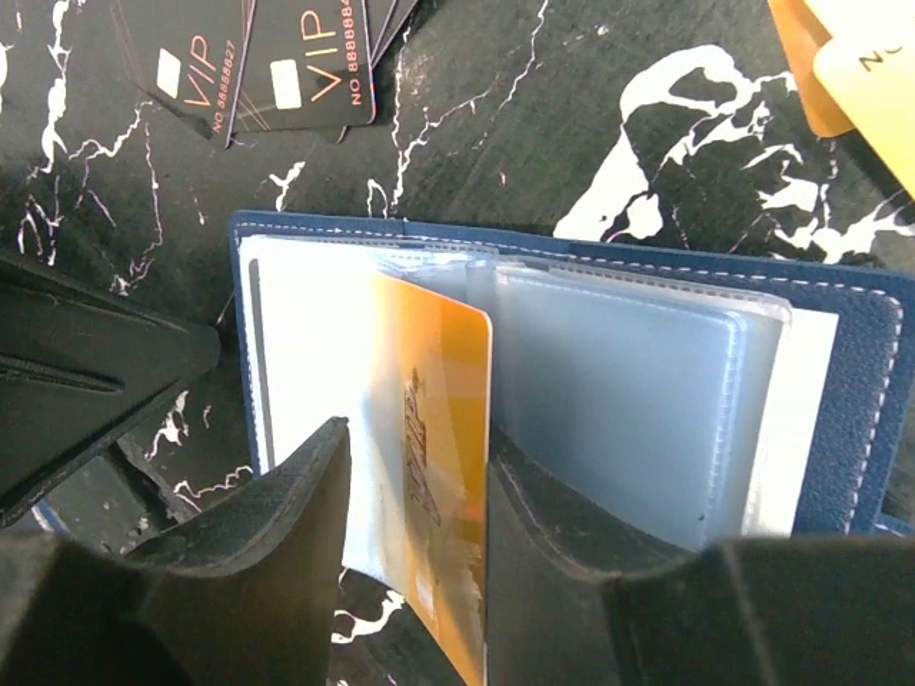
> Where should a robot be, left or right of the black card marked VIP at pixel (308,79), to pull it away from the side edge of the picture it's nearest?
Right
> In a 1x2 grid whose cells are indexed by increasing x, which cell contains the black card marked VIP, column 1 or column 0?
Column 0
